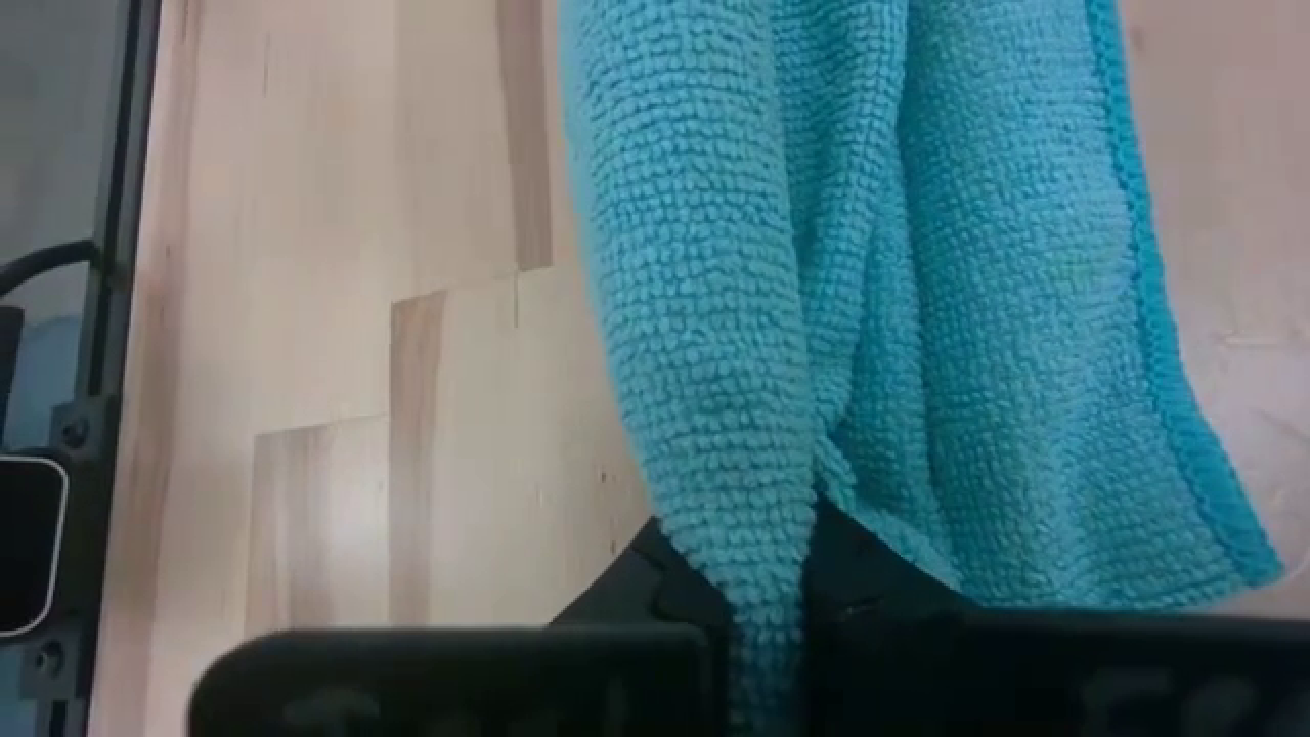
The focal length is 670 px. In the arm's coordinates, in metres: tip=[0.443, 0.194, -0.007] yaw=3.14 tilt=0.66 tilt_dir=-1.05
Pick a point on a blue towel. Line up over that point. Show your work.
Blue towel: at (754, 537)
Where the gripper would land: (721, 484)
Gap right in the image ≈ 0.012 m
Gap up in the image ≈ -0.007 m
Image right, in the arm's axes = (cos(yaw), sin(yaw)) = (cos(3.14), sin(3.14)) = (-1.000, 0.002)
Image up, in the arm's axes = (-sin(yaw), cos(yaw)) = (-0.002, -1.000)
Move = gap right · image right + gap up · image up = 0.012 · (-1.000, 0.002) + (-0.007) · (-0.002, -1.000) = (-0.012, 0.007) m
Goal = tip + move = (0.443, 0.194) + (-0.012, 0.007) = (0.431, 0.201) m
Length of the move = √((-0.012)² + 0.007²) = 0.014 m
Lined up to begin with (within 0.02 m)? 0.014 < 0.02, so yes
